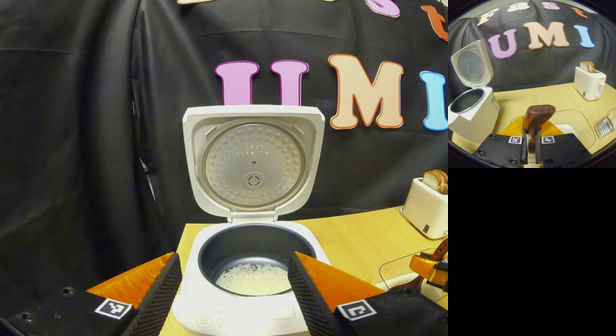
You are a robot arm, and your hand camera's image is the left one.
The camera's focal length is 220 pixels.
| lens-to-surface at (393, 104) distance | 564 millimeters |
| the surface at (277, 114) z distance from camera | 304 millimeters |
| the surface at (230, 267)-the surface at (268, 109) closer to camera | the surface at (268, 109) |
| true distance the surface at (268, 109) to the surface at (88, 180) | 494 millimeters |
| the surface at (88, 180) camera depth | 500 millimeters |
